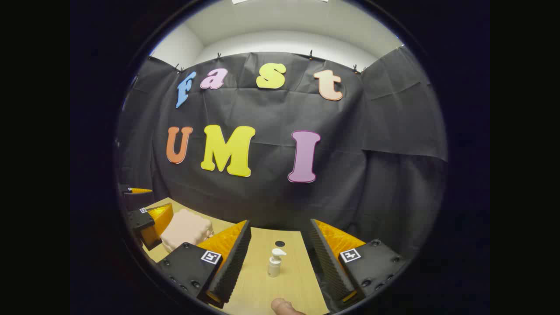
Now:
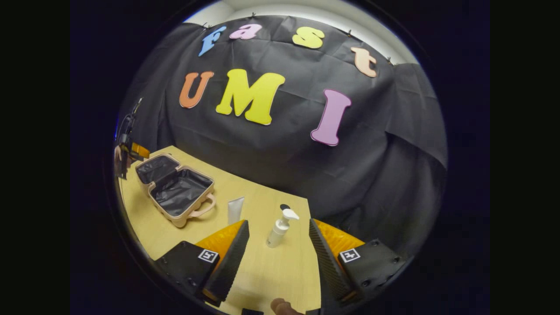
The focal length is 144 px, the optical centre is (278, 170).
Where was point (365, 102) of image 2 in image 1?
[335, 129]
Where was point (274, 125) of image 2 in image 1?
[254, 176]
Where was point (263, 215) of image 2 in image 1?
[262, 254]
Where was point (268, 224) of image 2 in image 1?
[267, 262]
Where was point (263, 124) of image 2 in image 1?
[244, 176]
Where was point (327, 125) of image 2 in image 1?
[302, 165]
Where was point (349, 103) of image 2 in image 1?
[318, 138]
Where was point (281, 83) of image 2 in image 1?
[252, 135]
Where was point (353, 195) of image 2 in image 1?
[344, 220]
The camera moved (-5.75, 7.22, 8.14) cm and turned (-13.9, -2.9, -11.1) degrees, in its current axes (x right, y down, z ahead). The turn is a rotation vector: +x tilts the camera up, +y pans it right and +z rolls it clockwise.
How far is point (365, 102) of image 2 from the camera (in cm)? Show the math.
In image 1: (335, 129)
Lens distortion: too large to triangulate
Estimated depth ~ 61.6 cm
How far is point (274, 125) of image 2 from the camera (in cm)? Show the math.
In image 1: (254, 176)
Lens distortion: too large to triangulate
Estimated depth ~ 71.9 cm
